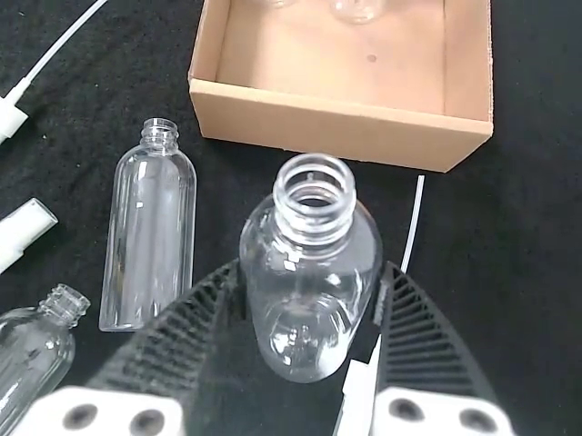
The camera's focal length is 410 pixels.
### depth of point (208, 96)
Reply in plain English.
It's 20 cm away.

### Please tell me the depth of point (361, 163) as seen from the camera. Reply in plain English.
Maybe 24 cm.

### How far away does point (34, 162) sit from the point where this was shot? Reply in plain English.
About 23 cm from the camera.

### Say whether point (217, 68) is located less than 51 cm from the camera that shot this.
yes

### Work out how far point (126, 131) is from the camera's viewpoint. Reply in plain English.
About 24 cm.

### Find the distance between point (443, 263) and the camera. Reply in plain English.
Close to 23 cm.

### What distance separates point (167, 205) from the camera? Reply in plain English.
21 cm from the camera.

